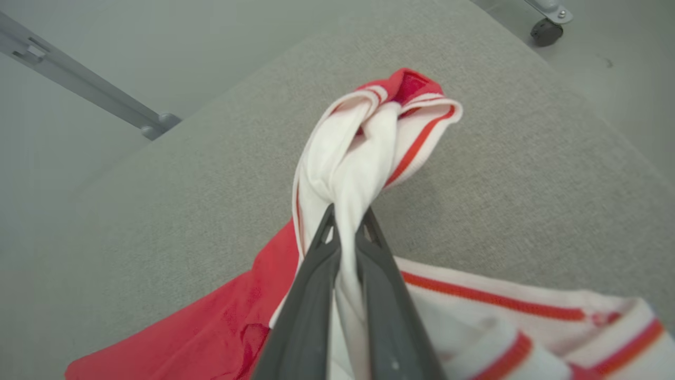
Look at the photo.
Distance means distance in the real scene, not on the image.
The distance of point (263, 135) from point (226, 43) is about 17.3 inches.
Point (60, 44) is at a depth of 18.6 inches.
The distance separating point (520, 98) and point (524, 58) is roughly 1.8 inches.
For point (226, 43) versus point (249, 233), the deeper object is point (226, 43).
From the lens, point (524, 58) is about 8.9 inches away.
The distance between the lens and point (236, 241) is 9.4 inches.
